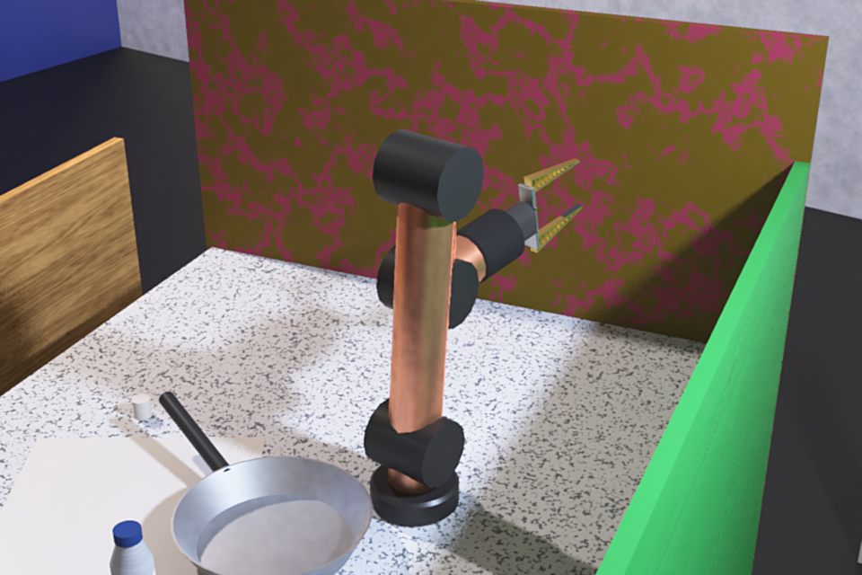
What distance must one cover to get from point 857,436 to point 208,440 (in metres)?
1.82

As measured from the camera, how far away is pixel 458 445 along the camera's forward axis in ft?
5.00

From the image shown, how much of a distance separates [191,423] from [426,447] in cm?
34.3

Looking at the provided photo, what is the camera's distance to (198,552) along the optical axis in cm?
147.3

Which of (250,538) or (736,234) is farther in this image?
(736,234)

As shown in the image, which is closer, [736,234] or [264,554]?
[264,554]

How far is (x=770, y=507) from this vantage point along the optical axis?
2639mm

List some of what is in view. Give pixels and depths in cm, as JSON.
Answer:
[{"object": "cap", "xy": [141, 407], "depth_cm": 173.1}]

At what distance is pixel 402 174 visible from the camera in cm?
136.5

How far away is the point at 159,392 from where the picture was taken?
1.81 m

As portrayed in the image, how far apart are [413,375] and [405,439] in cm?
8.5

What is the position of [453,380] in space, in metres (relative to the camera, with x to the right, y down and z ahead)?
(0.034, 0.138, 1.836)

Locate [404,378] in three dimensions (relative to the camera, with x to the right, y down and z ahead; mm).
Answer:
(-31, 108, 1465)

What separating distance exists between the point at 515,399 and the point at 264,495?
0.41 metres

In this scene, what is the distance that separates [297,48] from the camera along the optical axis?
6.599 ft

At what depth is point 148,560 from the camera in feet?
4.29

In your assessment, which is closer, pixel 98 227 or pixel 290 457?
pixel 290 457

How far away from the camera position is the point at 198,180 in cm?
433.3
